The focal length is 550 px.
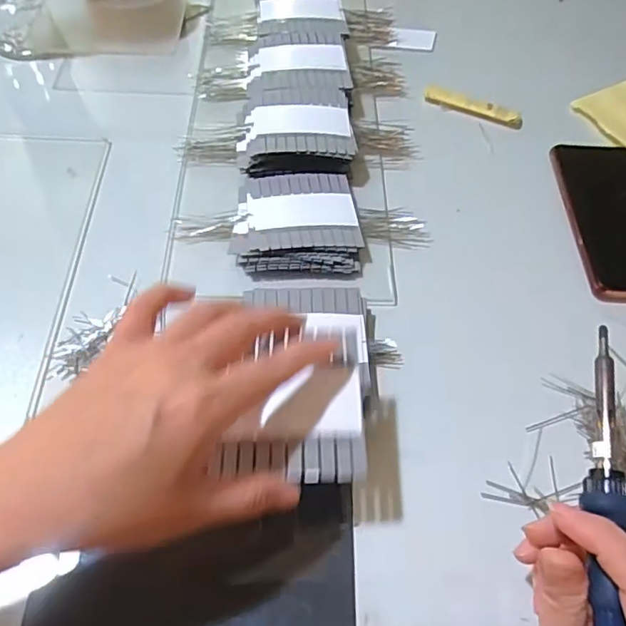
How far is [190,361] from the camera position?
9.60 inches

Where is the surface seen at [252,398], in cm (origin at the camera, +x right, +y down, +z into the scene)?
(-2.7, 3.8, 24.6)

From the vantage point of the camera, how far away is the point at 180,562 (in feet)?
1.142

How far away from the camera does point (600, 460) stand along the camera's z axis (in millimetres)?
258

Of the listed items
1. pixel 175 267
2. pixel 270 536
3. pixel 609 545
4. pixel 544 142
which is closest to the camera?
pixel 609 545

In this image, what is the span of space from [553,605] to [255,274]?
0.895ft

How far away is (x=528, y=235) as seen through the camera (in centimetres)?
44.5

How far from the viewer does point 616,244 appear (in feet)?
1.428

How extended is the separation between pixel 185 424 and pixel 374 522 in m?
0.153

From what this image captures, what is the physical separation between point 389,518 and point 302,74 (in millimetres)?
376

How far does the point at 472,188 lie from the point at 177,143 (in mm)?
255

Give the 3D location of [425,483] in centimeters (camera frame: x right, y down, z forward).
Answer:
(6.8, 10.3, 33.7)

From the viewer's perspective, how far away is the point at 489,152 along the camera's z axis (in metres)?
0.498

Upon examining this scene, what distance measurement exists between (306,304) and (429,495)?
143 millimetres

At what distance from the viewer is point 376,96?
532mm

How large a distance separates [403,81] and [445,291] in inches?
9.41

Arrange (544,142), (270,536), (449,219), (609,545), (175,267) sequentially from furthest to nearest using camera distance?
(544,142) → (449,219) → (175,267) → (270,536) → (609,545)

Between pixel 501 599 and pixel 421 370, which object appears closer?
pixel 501 599

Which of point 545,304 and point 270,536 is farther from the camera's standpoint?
point 545,304

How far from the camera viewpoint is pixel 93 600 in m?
0.319

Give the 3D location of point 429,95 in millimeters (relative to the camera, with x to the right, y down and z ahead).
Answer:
(111, -207, 528)

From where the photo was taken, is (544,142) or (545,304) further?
(544,142)

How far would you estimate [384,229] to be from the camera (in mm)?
439
